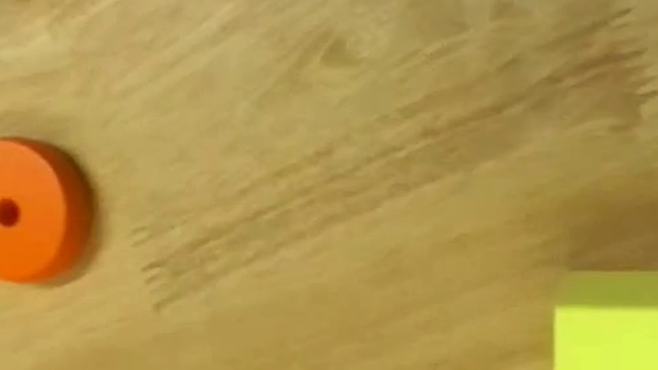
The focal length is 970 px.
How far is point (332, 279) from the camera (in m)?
0.238
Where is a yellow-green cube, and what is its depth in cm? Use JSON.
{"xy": [637, 319], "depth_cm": 19.3}
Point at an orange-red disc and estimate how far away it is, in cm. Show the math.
Pixel: (17, 185)
Endpoints: (19, 140), (19, 281)
Size in the image = 281 - 140 = 141 px
Physical size ≈ 3.6 cm
Distance from the camera = focal length · physical size / size in the image = 970 · 3.6 / 141 = 24.8 cm
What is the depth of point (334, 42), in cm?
23.0
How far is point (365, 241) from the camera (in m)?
0.235
